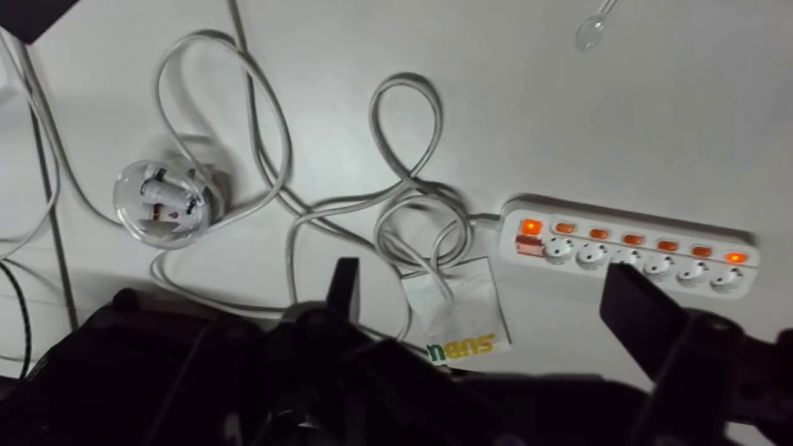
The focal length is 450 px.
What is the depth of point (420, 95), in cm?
55.5
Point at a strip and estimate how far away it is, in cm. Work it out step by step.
Pixel: (508, 242)
Endpoints: (501, 225), (758, 270)
Apparent span = √((758 - 501)² + (270 - 225)²) = 261 px
Physical span ≈ 32.0 cm
Depth = focal length · physical span / apparent span = 450 · 32.0 / 261 = 55.2 cm
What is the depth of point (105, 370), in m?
0.604
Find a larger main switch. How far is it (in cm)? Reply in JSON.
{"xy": [531, 226], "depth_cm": 56.9}
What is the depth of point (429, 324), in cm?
66.8
